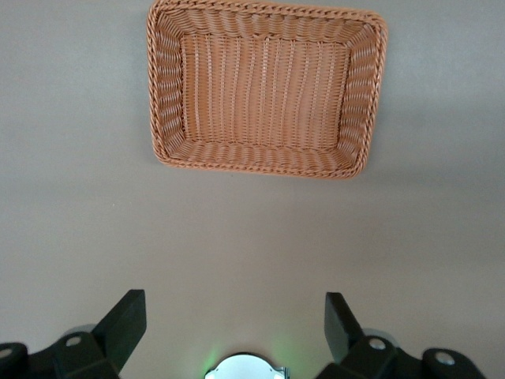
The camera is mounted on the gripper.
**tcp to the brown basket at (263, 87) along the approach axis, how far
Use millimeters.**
365 mm

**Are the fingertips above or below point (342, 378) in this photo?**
above

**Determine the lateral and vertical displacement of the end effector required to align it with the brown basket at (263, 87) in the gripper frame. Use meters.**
right: 0.025 m; up: 0.207 m

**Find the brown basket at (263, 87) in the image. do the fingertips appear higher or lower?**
lower

